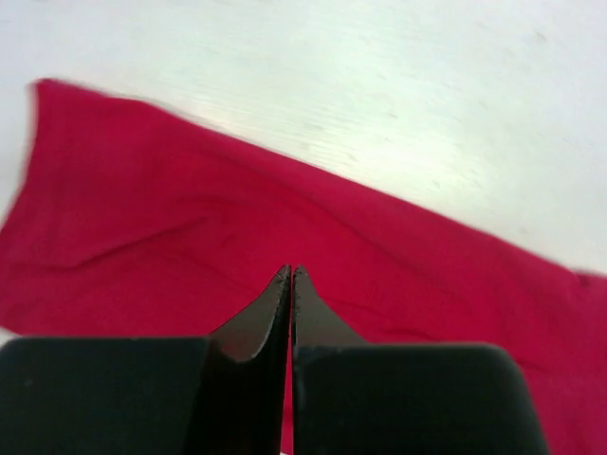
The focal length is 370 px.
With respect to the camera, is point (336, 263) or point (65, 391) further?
point (336, 263)

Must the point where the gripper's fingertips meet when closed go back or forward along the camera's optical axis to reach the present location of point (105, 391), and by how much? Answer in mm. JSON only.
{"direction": "back", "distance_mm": 117}

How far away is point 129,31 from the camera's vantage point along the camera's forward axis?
9.62 inches

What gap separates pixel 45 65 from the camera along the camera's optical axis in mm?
246

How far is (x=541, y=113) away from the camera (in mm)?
261

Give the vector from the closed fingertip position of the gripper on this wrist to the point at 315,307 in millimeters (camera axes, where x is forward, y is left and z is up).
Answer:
(-47, -10, 3)

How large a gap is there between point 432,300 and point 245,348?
225mm

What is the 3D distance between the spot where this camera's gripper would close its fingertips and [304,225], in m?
0.117

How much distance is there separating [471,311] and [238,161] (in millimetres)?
203

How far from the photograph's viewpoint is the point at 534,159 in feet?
0.872

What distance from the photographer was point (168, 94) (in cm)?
25.1

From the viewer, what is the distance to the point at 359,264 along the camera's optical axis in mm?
265

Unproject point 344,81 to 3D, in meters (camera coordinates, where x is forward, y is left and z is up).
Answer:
(0.254, -0.024, 0.102)

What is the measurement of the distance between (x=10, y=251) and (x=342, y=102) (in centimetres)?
25.9

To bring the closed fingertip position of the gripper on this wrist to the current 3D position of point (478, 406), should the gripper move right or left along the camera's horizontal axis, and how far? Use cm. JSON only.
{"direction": "right", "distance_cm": 2.2}

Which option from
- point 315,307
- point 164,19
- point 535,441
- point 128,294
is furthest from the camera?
point 128,294

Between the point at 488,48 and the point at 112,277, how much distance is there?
0.311 meters

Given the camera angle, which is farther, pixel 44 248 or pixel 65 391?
pixel 44 248

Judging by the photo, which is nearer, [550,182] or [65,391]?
[65,391]

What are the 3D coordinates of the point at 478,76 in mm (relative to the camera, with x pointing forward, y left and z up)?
(256, -118, 108)

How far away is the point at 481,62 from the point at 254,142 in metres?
0.167

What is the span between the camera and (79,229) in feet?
0.851

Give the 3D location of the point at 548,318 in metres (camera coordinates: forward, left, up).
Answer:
(0.278, -0.182, -0.067)

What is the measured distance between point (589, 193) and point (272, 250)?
23.8 centimetres

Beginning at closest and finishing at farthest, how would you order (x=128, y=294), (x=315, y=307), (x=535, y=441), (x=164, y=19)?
1. (x=535, y=441)
2. (x=315, y=307)
3. (x=164, y=19)
4. (x=128, y=294)

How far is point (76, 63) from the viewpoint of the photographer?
24.6 centimetres

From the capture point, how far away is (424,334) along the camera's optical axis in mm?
275
